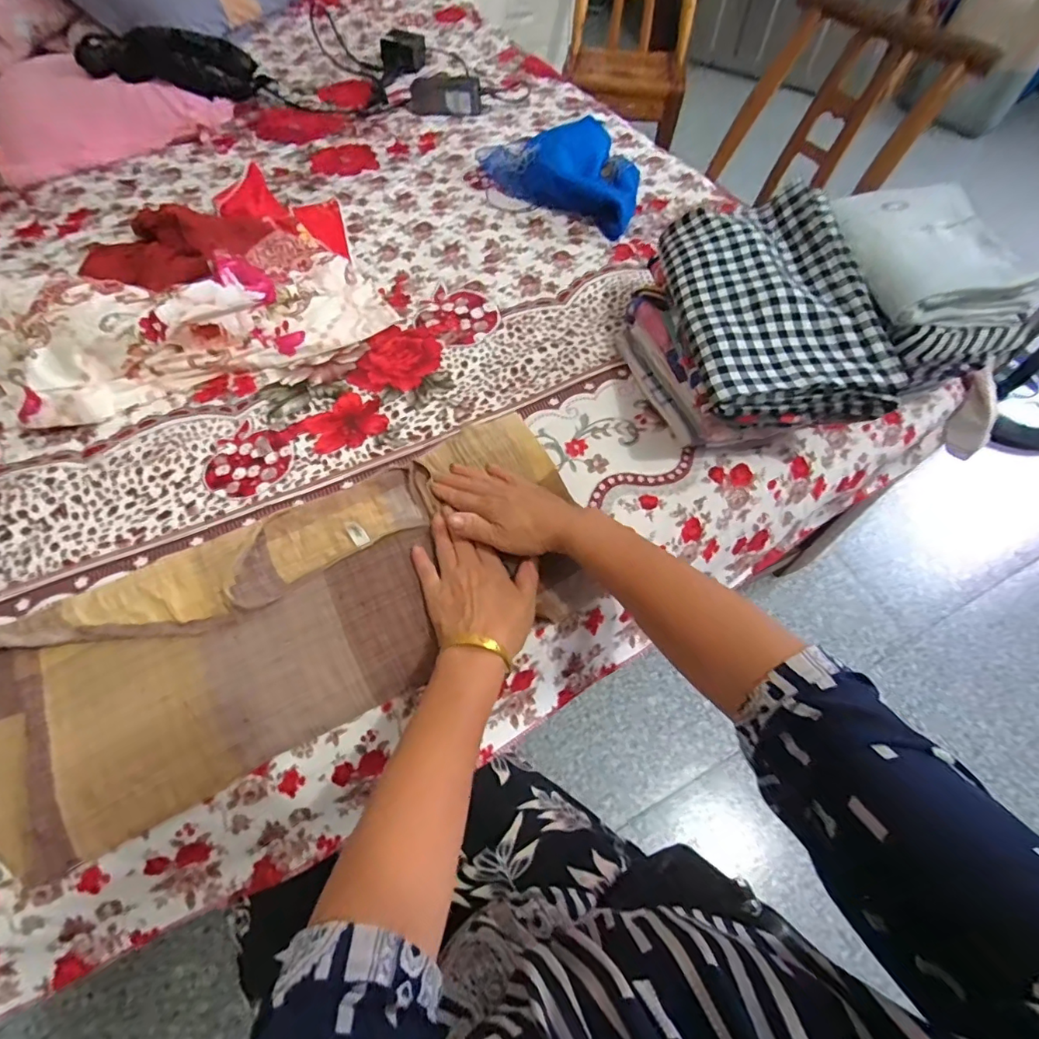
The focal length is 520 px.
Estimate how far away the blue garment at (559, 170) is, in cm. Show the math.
Edge pixels: (482, 154), (632, 219)
Real size ≈ 25.3 cm
Size in pixels = √((632 - 482)² + (219 - 154)²) = 163 px
Distance from the camera = focal length × real size / size in pixels = 520 × 25.3 / 163 = 80.7 cm
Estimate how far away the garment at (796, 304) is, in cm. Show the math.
Edge pixels: (732, 211), (823, 423)
Real size ≈ 23.2 cm
Size in pixels = √((823 - 732)² + (423 - 211)²) = 231 px
Distance from the camera = focal length × real size / size in pixels = 520 × 23.2 / 231 = 52.2 cm
